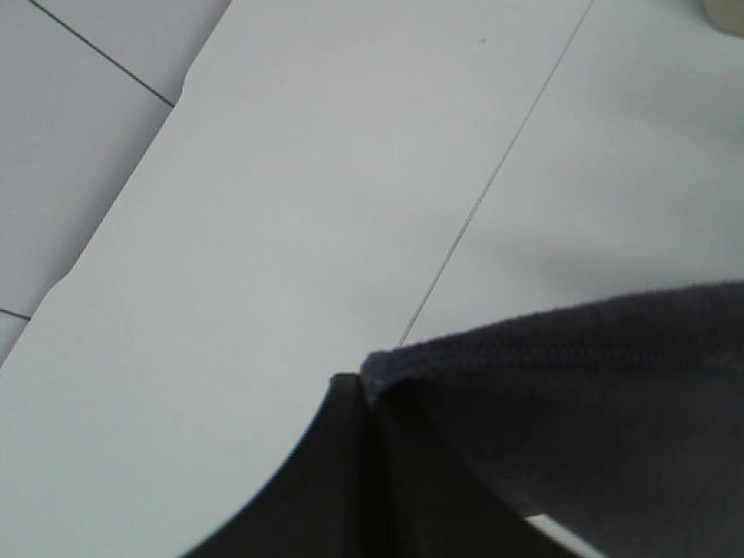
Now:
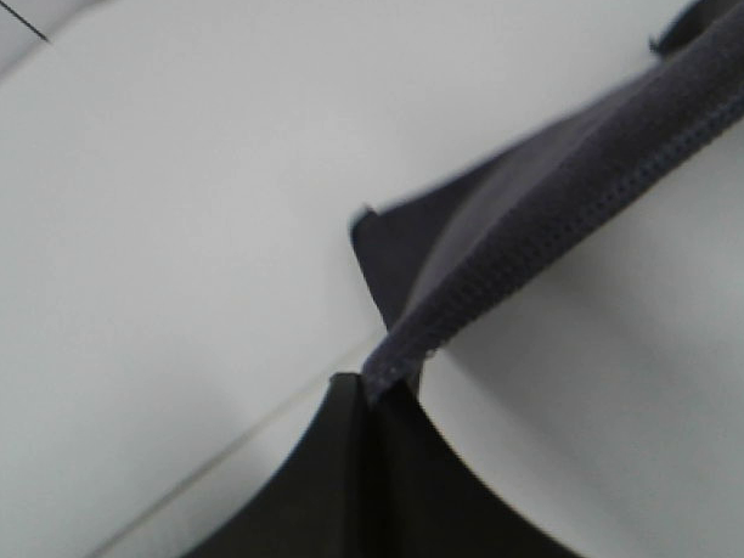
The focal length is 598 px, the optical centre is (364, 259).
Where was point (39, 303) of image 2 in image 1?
[90, 526]
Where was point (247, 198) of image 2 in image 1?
[220, 389]
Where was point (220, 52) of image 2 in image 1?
[172, 288]
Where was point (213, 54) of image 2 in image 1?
[167, 290]
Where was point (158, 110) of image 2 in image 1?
[138, 345]
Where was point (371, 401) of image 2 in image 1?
on the gripper
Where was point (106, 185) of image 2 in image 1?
[115, 416]
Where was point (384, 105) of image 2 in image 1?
[294, 291]
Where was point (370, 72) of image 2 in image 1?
[278, 270]
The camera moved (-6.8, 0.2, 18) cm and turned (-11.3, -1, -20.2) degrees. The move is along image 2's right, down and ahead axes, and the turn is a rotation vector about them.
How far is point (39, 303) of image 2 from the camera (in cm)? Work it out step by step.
Same point in image 1: (90, 526)
Lens distortion: small
With the camera's turn undone = (90, 526) rotated by (11.3, 1, 20.2) degrees = (64, 295)
Disparity in x = 64 - 39 = 25 px
Pixels from centre = 64 - 364 = -300 px
Depth = (focal length · move right - pixels from centre · move ahead) / disparity = (598 · (-6.8) - (-300) · 18) / 25 = (-4066.4 - (-5400)) / 25 = 1333.6 / 25 = 53.3 cm
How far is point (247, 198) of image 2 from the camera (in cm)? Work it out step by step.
Same point in image 1: (220, 389)
Lens distortion: small
With the camera's turn undone = (220, 389) rotated by (11.3, 1, 20.2) degrees = (218, 217)
Disparity in x = 218 - 247 = -29 px
Pixels from centre = 218 - 364 = -146 px
Depth = (focal length · move right - pixels from centre · move ahead) / disparity = (598 · (-6.8) - (-146) · 18) / (-29) = (-4066.4 - (-2628)) / (-29) = -1438.4 / (-29) = 49.6 cm
